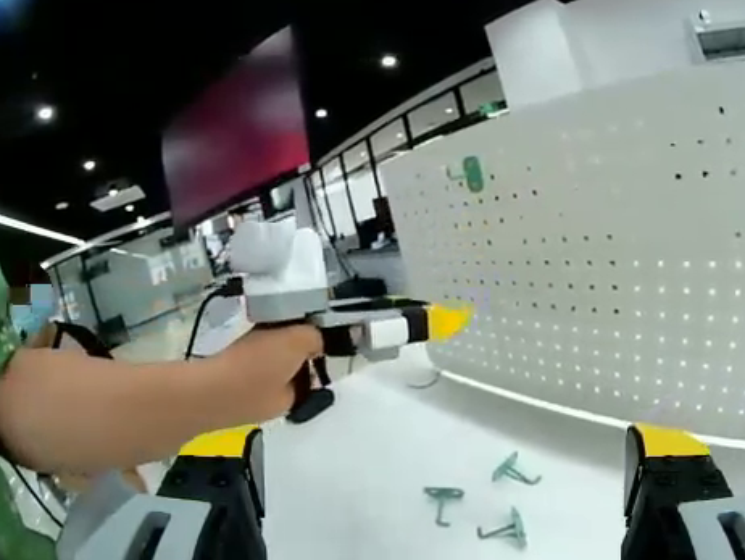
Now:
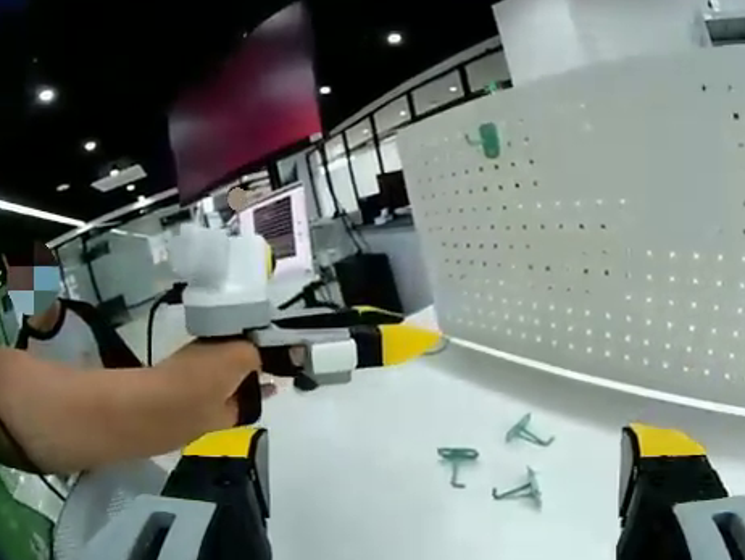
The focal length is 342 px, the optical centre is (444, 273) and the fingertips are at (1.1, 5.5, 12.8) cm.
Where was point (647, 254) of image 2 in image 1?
[635, 289]
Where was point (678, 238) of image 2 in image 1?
[668, 272]
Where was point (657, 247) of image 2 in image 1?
[646, 282]
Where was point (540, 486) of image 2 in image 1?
[524, 527]
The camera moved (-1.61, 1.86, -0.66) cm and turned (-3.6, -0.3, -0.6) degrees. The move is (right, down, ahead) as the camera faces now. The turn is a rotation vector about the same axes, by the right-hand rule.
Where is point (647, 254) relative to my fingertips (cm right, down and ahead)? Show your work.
Same point in image 1: (635, 289)
Lens distortion: too large to triangulate
Depth by eye ~ 29.9 cm
Right of the camera ~ 20.4 cm
Down from the camera ~ -2.0 cm
Offset = (right, down, depth) - fingertips = (20.4, -2.0, 29.9) - (1.1, 5.5, 12.8) = (19.3, -7.5, 17.1) cm
Between the fingers? no
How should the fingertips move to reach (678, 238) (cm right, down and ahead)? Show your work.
Same point in image 1: (668, 272)
Lens distortion: too large to triangulate
Depth by eye ~ 26.9 cm
Right of the camera ~ 22.3 cm
Down from the camera ~ -3.4 cm
Offset = (right, down, depth) - fingertips = (22.3, -3.4, 26.9) - (1.1, 5.5, 12.8) = (21.2, -8.9, 14.1) cm
Between the fingers? no
